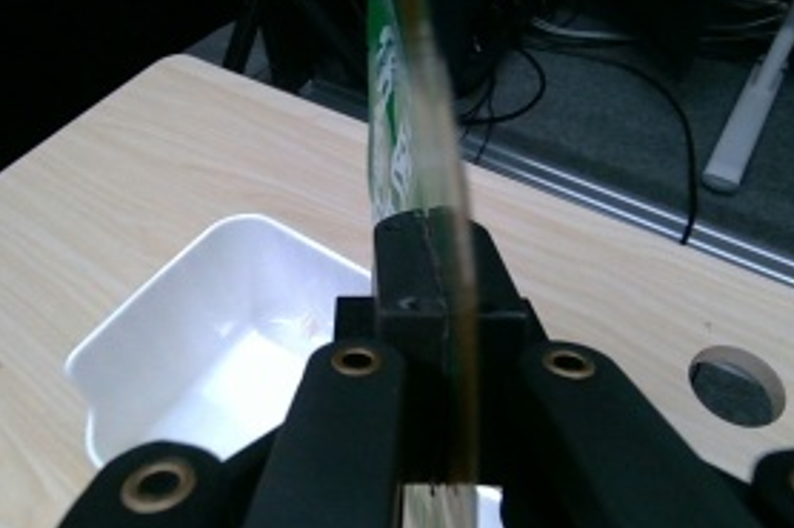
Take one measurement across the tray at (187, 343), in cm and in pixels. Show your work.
Actual size ≈ 15.4 cm
Edge pixels: (92, 461), (324, 249)
Size in pixels = √((324 - 92)² + (461 - 249)²) = 314 px
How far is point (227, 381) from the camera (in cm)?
37.3
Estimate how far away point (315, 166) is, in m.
0.493
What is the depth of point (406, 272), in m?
0.090
